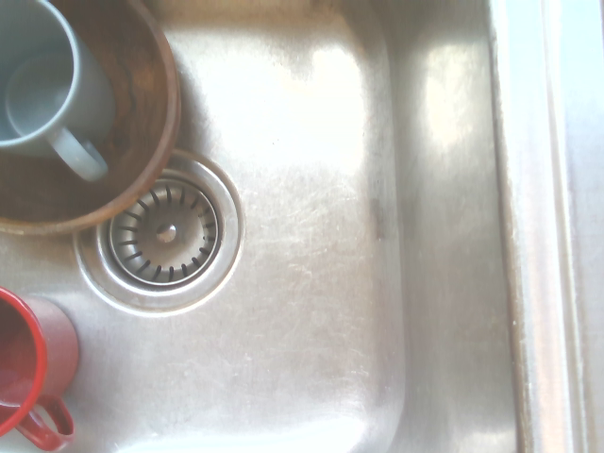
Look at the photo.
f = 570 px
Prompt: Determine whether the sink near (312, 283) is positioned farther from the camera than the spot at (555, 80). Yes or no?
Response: yes

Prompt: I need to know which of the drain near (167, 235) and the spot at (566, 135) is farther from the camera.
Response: the drain near (167, 235)

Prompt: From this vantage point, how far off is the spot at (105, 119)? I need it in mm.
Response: about 381 mm

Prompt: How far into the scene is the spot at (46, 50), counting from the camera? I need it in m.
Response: about 0.377 m

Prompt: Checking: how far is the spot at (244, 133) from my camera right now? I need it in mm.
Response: about 402 mm

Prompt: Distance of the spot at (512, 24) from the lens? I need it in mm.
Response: about 206 mm

